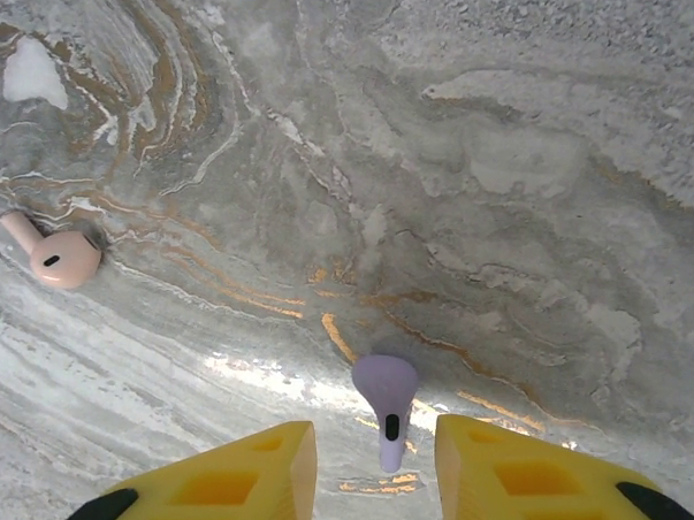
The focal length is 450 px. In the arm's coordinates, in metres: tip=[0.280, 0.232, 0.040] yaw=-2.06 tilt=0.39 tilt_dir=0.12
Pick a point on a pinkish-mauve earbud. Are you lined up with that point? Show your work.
Pinkish-mauve earbud: pixel (65, 259)
Going straight down, the gripper lands at: (385, 414)
Offset right in the image ≈ -0.089 m
Offset up in the image ≈ 0.034 m
Image right, in the arm's axes = (cos(yaw), sin(yaw)) = (cos(-2.06), sin(-2.06)) = (-0.470, -0.883)
Image up, in the arm's axes = (-sin(yaw), cos(yaw)) = (0.883, -0.470)
Move = offset right × image right + offset up × image up = -0.089 × (-0.470, -0.883) + 0.034 × (0.883, -0.470) = (0.072, 0.063) m
Target = tip + move = (0.280, 0.232) + (0.072, 0.063) = (0.352, 0.295) m
Distance to move = √(0.072² + 0.063²) = 0.096 m
Lined up (within 0.02 m)? 0.096 ≥ 0.02, so no
